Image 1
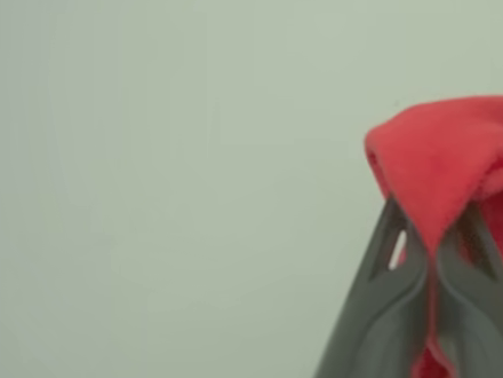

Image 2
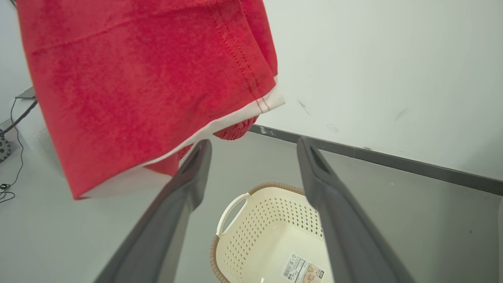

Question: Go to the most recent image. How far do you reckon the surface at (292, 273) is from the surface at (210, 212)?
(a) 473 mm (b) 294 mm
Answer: b

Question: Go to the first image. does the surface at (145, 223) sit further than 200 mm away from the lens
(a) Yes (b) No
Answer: a

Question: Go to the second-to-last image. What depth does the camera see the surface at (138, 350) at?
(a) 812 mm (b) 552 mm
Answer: b

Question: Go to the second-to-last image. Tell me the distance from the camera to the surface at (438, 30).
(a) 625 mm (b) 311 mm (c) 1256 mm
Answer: a

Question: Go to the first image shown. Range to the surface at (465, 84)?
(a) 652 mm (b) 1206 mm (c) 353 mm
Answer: a

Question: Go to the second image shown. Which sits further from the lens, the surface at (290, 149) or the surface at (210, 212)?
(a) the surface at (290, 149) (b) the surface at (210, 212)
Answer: a

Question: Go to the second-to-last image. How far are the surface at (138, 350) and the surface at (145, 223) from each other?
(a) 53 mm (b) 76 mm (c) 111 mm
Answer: c

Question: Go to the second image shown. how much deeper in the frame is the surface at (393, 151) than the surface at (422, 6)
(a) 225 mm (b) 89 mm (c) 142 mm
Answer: a

